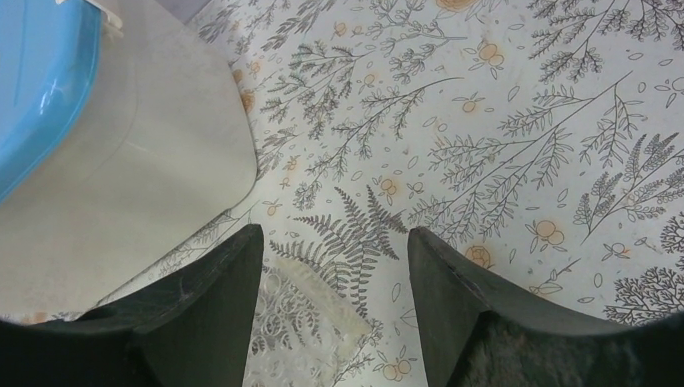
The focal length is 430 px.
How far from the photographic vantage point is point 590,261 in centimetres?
23.5

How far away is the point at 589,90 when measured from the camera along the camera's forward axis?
26.0 centimetres

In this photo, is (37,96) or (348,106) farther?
(348,106)

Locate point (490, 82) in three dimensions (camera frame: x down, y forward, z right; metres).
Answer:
(-0.076, 0.294, 0.101)

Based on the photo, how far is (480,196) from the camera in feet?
0.907

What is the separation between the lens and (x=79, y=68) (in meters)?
0.224

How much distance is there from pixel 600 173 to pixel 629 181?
0.048 feet

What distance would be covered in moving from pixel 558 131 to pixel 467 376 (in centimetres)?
22.0

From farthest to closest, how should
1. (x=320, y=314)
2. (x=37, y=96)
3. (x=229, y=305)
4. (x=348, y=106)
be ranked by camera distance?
(x=348, y=106) → (x=320, y=314) → (x=37, y=96) → (x=229, y=305)

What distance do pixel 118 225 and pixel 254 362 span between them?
15.3 cm

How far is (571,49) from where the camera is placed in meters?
0.271

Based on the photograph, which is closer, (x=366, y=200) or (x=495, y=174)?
(x=495, y=174)

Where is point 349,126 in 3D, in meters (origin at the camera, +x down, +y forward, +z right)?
(-0.054, 0.347, 0.006)

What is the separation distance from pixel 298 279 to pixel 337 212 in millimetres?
59

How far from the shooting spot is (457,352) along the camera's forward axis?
90 mm

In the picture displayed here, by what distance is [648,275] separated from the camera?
0.724 ft

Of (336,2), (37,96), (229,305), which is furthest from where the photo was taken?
(336,2)

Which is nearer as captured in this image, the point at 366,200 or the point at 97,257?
the point at 366,200

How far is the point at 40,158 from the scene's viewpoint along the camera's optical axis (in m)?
0.233

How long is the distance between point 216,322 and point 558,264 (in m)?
0.210

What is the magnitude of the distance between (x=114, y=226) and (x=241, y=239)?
25.9cm

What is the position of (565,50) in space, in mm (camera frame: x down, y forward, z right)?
(-91, 273, 142)

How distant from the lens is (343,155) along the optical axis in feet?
1.120
